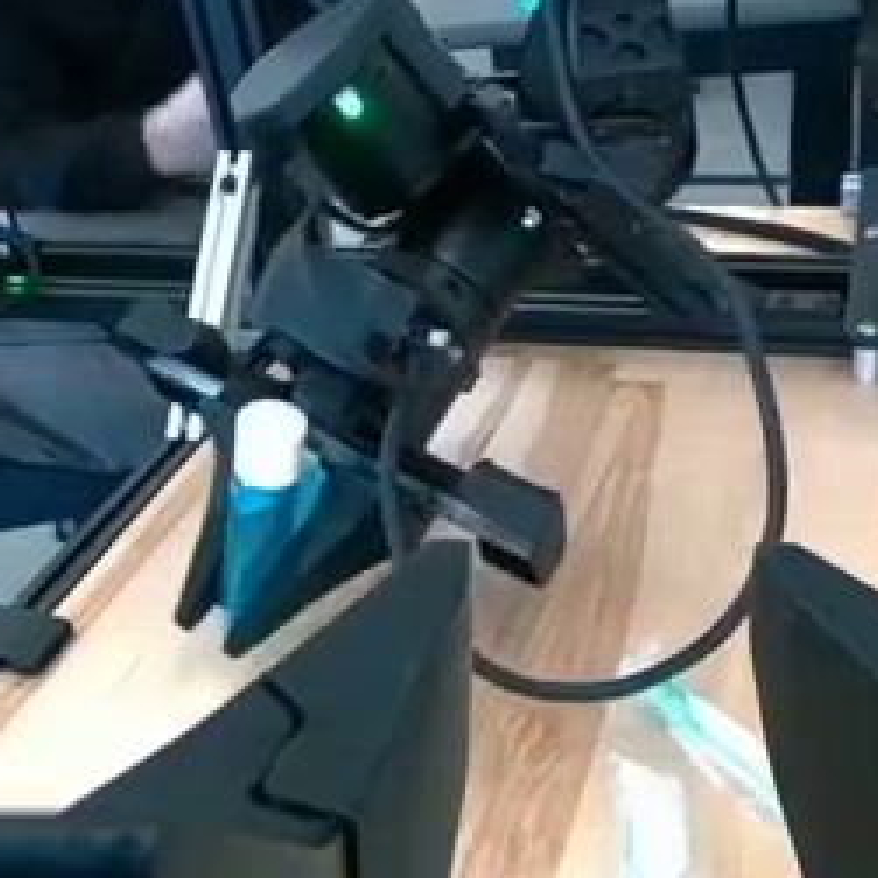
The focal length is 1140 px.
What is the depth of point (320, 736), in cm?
6.7
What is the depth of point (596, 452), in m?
0.51
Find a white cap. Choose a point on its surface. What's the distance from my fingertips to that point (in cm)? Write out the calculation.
Where the fingertips would meet: at (614, 584), depth ≈ 10.9 cm
White cap: at (267, 425), depth ≈ 37.4 cm
Forward = object depth − fingertip depth = 37.4 − 10.9 = 26.5 cm
Right of the fingertips ≈ -8.9 cm
Down from the fingertips ≈ -0.7 cm
Straight-line distance = √(forward² + right² + down²) = √(26.5² + (-8.9)² + (-0.7)²) = 28.0 cm
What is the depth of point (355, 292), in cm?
36.4
